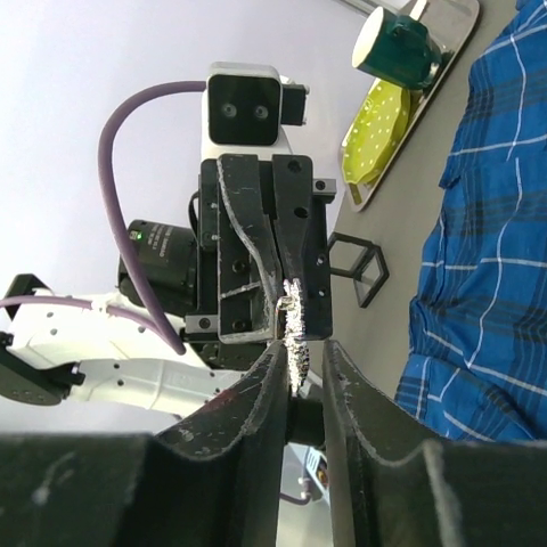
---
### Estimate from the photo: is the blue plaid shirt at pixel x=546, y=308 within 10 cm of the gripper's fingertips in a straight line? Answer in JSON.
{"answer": false}

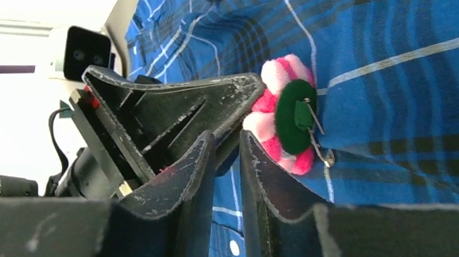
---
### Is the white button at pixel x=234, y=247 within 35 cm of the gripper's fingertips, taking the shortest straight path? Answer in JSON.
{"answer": true}

